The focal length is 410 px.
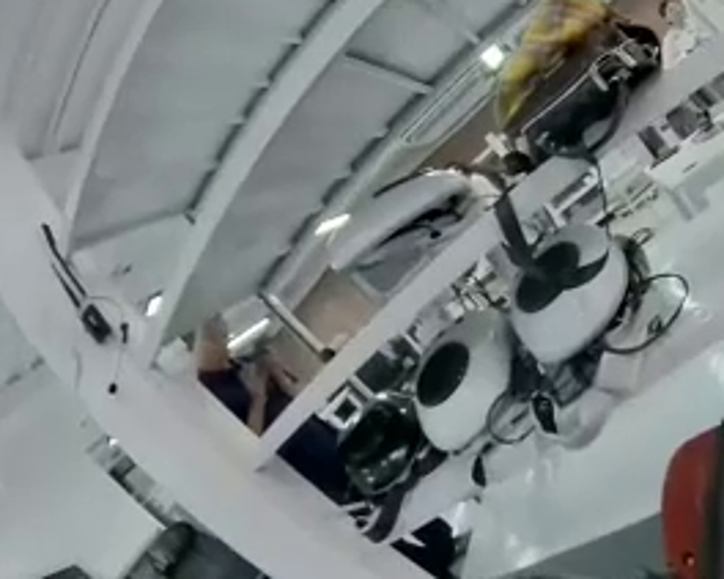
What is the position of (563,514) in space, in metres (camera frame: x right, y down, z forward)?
(0.593, 0.717, 1.076)

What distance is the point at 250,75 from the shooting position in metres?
1.367

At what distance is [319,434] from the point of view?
1471mm

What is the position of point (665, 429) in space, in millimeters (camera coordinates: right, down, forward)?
(887, 414, 962)

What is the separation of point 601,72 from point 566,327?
440 millimetres

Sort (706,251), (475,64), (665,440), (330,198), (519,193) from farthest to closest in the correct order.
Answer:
(330,198) → (475,64) → (665,440) → (706,251) → (519,193)

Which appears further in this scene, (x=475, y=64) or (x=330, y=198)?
(x=330, y=198)

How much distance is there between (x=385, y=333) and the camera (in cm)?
84.9

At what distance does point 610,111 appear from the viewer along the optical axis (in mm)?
510

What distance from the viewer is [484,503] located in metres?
1.547

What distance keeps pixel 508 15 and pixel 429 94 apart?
12.45 inches

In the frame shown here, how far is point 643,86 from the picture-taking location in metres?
0.495

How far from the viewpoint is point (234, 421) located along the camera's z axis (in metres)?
1.351

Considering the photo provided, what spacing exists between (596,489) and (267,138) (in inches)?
49.95

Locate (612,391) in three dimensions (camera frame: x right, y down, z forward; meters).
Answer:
(0.441, 0.178, 0.634)

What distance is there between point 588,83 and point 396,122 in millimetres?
826

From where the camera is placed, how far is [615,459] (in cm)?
106.2

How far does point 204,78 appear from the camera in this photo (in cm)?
123.6

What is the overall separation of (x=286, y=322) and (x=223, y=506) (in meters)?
0.719

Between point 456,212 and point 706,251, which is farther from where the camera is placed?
point 456,212

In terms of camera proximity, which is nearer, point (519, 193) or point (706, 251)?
point (519, 193)

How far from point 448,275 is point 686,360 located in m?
0.468

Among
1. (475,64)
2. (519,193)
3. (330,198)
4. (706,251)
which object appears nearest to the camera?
(519,193)
